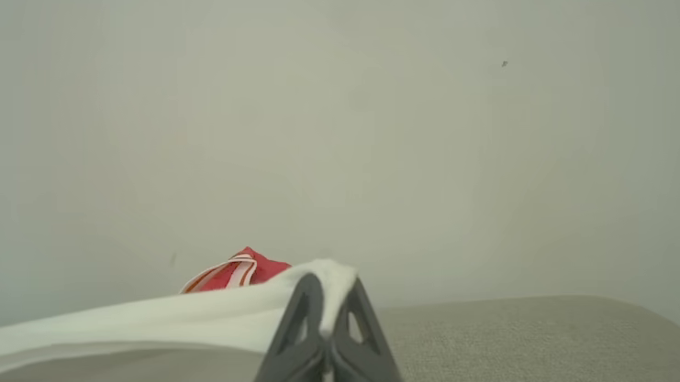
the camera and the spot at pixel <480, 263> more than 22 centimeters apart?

yes

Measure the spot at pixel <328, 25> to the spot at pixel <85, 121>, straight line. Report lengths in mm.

278 millimeters

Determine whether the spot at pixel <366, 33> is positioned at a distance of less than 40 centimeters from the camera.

no

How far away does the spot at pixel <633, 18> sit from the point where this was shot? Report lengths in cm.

I'd say 49.9 centimeters.

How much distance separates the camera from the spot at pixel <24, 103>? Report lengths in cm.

I'd estimate 50.1 centimeters.

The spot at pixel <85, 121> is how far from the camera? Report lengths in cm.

50.6 centimeters.

